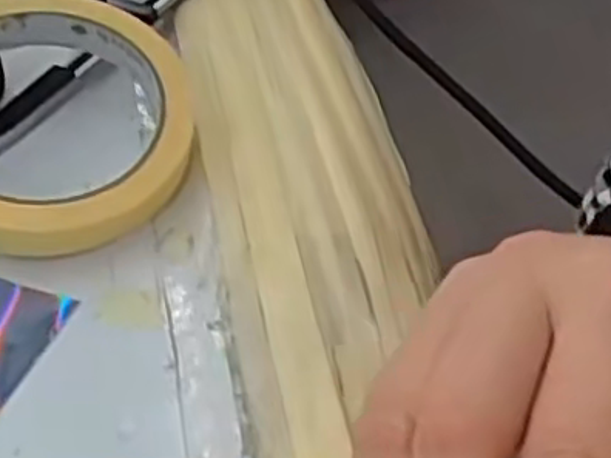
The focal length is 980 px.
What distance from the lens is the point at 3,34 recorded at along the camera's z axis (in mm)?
333

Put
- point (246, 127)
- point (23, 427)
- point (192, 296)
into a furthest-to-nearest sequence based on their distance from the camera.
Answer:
point (246, 127) > point (192, 296) > point (23, 427)

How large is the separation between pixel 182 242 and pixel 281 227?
0.103 feet

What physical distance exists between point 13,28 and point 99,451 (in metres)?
0.158

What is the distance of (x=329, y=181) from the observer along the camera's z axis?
0.316m

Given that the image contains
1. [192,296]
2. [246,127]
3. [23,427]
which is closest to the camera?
[23,427]

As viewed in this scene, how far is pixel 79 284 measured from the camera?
0.294m

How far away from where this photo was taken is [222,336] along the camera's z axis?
27.7 cm

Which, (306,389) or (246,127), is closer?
(306,389)

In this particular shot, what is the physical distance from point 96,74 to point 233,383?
0.487 feet

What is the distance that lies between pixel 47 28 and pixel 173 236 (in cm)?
9.2

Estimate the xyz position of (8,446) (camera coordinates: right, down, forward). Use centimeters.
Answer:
(-7.8, 5.7, 25.4)

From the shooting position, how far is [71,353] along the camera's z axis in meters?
0.277

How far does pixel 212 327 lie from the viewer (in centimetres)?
28.0

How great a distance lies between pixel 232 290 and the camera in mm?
287

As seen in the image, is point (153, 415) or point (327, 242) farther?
point (327, 242)

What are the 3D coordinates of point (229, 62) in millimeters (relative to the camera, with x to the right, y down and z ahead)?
(-28, -61, 357)

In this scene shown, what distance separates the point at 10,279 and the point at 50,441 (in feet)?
0.202

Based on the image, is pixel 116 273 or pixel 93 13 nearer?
pixel 116 273

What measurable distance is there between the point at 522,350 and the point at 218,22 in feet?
0.759

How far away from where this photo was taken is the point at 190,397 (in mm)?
264

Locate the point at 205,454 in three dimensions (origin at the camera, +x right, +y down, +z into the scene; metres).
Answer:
(-0.026, 0.058, 0.250)

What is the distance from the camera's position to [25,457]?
9.88 inches
